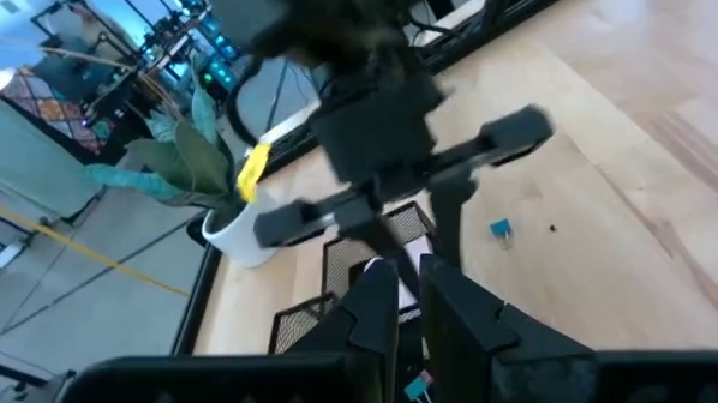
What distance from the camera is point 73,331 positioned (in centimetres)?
311.8

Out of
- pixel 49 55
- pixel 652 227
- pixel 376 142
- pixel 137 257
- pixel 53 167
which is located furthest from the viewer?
pixel 53 167

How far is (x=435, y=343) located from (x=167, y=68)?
515.1 cm

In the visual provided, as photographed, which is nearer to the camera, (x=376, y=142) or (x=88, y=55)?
(x=376, y=142)

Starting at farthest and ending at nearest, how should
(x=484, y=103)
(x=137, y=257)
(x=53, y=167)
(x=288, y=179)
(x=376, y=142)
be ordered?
(x=53, y=167), (x=137, y=257), (x=288, y=179), (x=484, y=103), (x=376, y=142)

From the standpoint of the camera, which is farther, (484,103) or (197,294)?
(197,294)

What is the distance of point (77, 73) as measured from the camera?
4.117 m

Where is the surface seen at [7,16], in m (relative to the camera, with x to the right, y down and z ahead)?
(-3.616, -1.913, 4.055)

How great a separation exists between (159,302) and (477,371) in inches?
116.47

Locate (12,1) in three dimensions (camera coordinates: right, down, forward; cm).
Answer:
(-356.3, -205.9, 405.1)

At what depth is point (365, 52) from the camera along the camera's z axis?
220 millimetres

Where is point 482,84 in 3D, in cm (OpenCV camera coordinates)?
(15.9, -15.1, 49.7)

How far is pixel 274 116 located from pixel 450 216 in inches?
136.72

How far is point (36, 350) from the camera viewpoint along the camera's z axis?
3293mm

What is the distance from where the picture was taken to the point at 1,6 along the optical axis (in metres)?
4.033

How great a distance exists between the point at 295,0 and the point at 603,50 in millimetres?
381

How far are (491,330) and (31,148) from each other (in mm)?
6211

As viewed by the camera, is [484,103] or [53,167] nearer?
[484,103]

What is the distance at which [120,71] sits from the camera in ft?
13.737

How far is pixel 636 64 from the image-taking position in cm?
36.7

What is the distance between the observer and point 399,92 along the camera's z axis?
18.6cm

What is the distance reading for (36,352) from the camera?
3273 millimetres

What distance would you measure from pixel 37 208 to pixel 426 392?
243.91 inches
